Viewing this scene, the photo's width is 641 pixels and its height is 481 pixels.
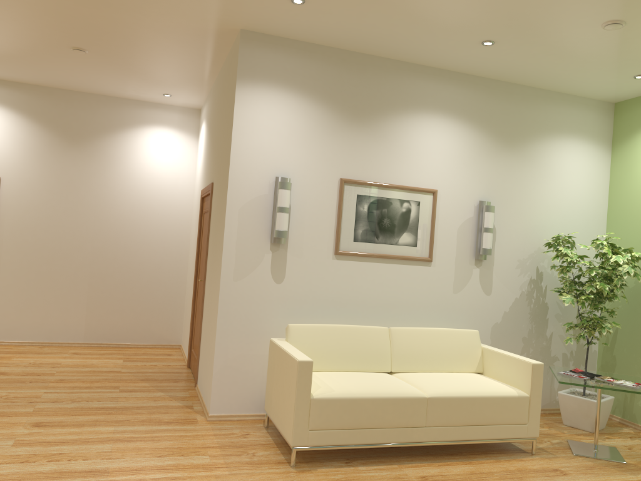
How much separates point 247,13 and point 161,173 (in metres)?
3.70

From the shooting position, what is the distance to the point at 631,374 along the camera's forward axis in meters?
5.56

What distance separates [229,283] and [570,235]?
11.9ft

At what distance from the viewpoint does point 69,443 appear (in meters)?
3.95

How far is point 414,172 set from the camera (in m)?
5.28

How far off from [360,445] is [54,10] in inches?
169

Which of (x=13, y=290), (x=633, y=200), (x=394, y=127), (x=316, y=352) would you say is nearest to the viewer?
(x=316, y=352)

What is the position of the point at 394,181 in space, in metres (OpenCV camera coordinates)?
(0.69, -0.56, 5.22)

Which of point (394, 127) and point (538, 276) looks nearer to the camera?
point (394, 127)

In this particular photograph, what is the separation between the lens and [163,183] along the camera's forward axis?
7650mm

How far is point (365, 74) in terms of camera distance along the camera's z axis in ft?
16.8

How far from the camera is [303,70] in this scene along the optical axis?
4.94 m

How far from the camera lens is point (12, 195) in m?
7.07

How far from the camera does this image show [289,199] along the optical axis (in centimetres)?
478

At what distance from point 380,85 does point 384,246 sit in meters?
1.50

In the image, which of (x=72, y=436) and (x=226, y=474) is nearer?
(x=226, y=474)

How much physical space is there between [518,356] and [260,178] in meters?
2.68

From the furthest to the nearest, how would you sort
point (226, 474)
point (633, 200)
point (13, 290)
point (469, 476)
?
point (13, 290)
point (633, 200)
point (469, 476)
point (226, 474)

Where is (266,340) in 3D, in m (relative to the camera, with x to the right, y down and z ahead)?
(-0.47, 0.87, 4.85)

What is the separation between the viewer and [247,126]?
478cm

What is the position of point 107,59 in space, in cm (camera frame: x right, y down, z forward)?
(-225, -192, 587)

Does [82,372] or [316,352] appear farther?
[82,372]

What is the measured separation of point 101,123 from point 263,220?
3.78 m
